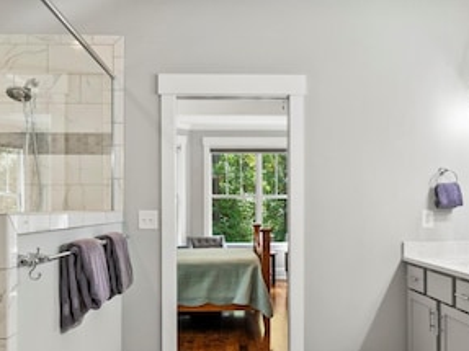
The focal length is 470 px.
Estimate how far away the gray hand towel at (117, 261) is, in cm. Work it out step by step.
Edges: (110, 232), (123, 293)
Physical size ≈ 33.0 cm
Size in pixels = √((123 − 110)² + (293 − 232)²) = 62 px
Depth = focal length × physical size ÷ size in pixels = 470 × 33.0 ÷ 62 = 250.2 cm
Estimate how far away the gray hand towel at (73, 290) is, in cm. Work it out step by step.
Edges: (70, 243), (73, 328)
Physical size ≈ 35.2 cm
Size in pixels = √((73 − 70)² + (328 − 243)²) = 85 px
Depth = focal length × physical size ÷ size in pixels = 470 × 35.2 ÷ 85 = 194.6 cm
